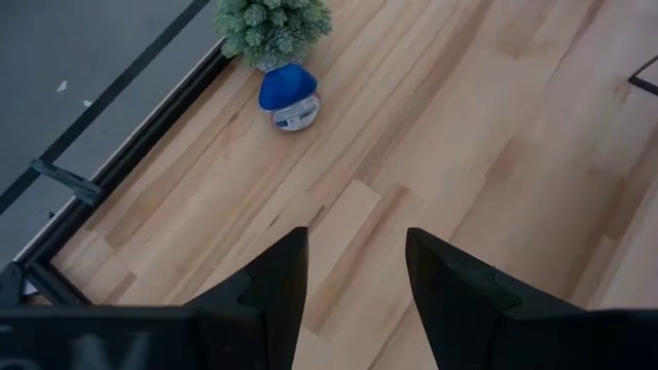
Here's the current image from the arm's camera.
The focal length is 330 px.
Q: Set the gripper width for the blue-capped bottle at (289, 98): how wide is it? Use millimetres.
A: Around 71 millimetres.
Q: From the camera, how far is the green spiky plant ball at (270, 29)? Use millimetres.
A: Around 386 millimetres.
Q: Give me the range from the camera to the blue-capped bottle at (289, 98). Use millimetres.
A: Around 371 millimetres.
